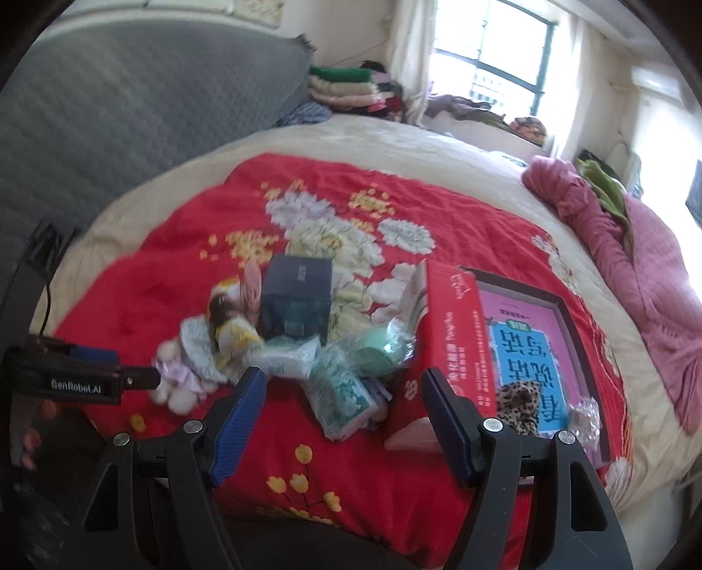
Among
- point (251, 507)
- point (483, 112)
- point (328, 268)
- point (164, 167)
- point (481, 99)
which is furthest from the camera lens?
point (481, 99)

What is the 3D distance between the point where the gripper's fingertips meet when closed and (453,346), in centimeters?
11.8

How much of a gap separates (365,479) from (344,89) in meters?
2.015

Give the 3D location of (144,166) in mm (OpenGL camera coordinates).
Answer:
(-550, 365, -521)

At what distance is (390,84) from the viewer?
1904 mm

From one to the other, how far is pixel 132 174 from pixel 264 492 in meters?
0.762

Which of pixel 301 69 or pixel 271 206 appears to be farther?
pixel 301 69

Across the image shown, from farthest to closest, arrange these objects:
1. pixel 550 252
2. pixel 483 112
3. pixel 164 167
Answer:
pixel 483 112, pixel 164 167, pixel 550 252

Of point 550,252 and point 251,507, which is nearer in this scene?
point 251,507

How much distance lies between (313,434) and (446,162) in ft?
3.531

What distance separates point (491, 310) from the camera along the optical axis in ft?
1.181

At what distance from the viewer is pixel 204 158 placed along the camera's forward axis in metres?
0.687

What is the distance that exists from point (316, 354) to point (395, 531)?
183 millimetres

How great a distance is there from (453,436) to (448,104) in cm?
304.2

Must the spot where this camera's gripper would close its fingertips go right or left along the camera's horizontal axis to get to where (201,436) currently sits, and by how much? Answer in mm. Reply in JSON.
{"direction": "left", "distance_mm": 47}

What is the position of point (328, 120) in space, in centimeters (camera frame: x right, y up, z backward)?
(-9.8, 103.4, -130.9)

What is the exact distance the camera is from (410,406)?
185mm

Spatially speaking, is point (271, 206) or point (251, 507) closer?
point (251, 507)

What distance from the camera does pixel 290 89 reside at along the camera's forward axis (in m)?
1.182

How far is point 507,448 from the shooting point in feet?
0.205

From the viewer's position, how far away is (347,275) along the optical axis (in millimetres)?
375

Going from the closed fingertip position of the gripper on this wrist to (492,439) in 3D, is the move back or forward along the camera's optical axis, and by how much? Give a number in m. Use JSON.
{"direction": "back", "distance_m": 0.061}

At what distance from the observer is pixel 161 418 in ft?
0.662

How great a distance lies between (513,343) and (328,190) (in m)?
0.470

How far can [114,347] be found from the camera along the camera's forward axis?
0.778 ft

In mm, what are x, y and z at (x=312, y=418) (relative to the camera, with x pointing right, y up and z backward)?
(-31, -107, -230)

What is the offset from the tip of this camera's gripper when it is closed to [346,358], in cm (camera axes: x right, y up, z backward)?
(0.0, -1.4, -10.1)
